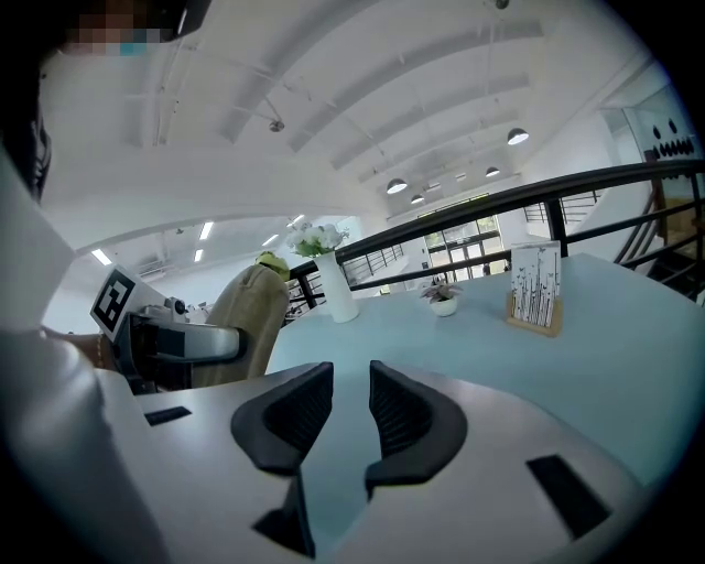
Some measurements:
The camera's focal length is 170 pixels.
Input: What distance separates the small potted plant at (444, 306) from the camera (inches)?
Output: About 14.0 in.
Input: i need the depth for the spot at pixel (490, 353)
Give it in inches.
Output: About 8.1 in.
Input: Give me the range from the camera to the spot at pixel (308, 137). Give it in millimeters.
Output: About 2771 mm.
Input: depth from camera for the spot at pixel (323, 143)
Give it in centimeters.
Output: About 311.4 cm.
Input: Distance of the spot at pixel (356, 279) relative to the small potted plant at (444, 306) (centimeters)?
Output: About 398.7 cm.
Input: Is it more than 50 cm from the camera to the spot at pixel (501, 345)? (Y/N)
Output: N.
